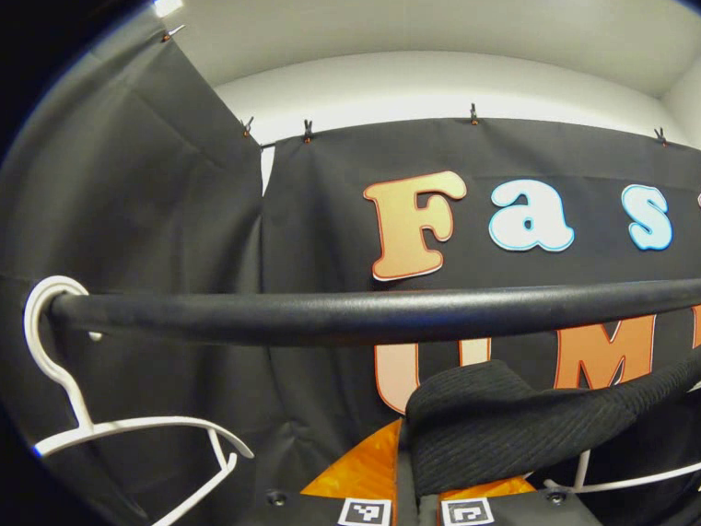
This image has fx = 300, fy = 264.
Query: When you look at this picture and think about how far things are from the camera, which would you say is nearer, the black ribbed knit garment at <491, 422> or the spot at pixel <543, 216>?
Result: the black ribbed knit garment at <491, 422>
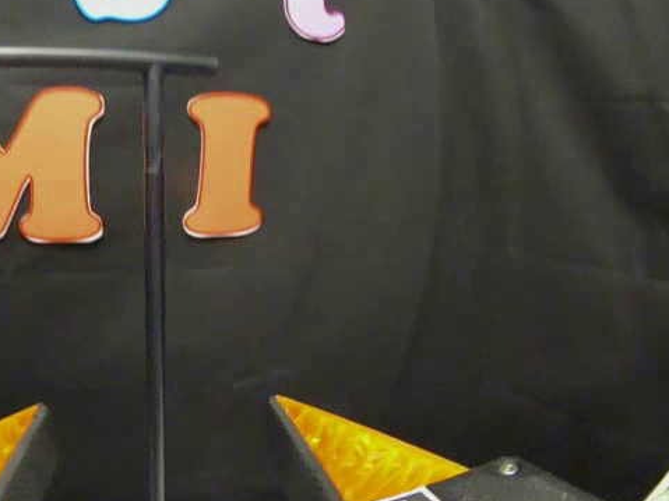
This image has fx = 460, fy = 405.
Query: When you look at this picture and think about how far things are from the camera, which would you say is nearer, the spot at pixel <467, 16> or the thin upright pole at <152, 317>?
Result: the thin upright pole at <152, 317>
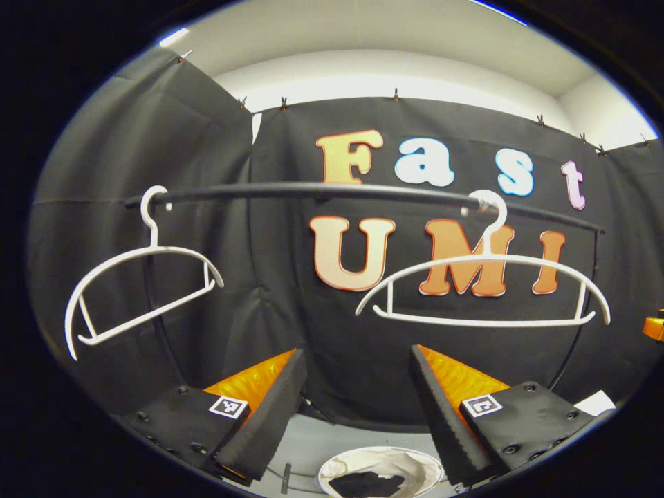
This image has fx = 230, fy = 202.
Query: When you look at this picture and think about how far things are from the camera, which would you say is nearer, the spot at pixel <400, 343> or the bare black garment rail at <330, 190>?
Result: the bare black garment rail at <330, 190>
